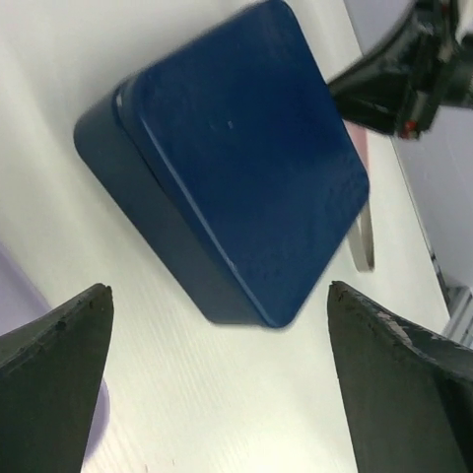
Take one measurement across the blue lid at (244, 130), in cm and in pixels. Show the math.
True span ≈ 18.0 cm
Edges: (192, 42), (325, 264)
Span in pixels = √((325 − 192)² + (264 − 42)²) = 259 px
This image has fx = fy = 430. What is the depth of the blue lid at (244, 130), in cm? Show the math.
Distance from the camera = focal length × true span / span in pixels = 430 × 18.0 / 259 = 29.9 cm
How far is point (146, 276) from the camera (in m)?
0.29
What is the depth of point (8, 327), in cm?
22.7
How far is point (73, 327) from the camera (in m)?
0.11
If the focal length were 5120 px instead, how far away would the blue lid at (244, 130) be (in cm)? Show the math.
Distance from the camera = focal length × true span / span in pixels = 5120 × 18.0 / 259 = 355.8 cm
